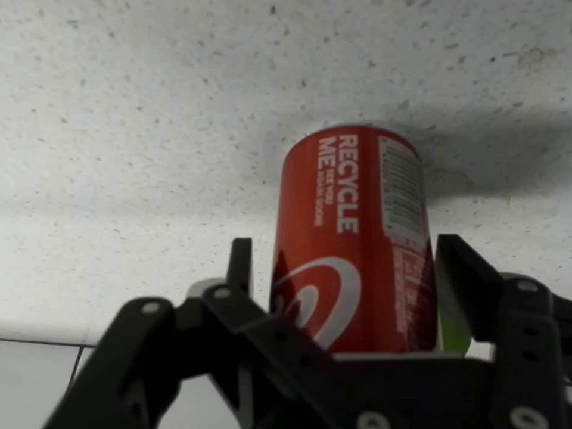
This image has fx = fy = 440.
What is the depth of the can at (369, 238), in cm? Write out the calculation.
True span ~ 5.1 cm
Opposite edges: (276, 238), (429, 238)
Span in pixels = 429 - 276 = 153 px
Depth = focal length * true span / span in pixels = 440 * 5.1 / 153 = 14.7 cm
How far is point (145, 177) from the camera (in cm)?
20.9
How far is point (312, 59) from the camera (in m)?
0.143
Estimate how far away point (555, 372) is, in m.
0.081
